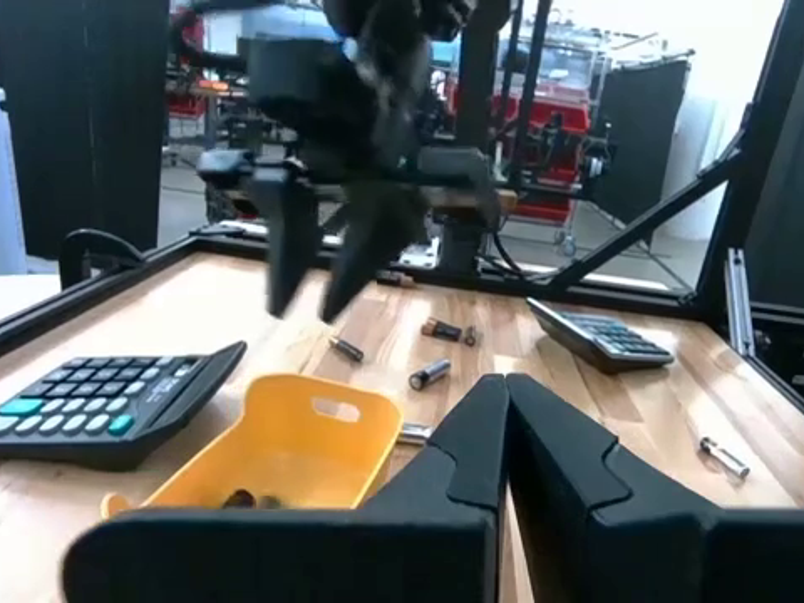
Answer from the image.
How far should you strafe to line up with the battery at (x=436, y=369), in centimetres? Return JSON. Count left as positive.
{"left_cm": 3.5}
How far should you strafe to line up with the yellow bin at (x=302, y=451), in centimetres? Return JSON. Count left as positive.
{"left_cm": 11.8}
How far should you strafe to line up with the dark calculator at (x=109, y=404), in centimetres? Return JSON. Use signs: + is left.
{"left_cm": 24.3}
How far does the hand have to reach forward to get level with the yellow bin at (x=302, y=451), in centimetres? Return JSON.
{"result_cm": 21.3}
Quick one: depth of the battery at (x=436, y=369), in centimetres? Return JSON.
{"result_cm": 50.6}
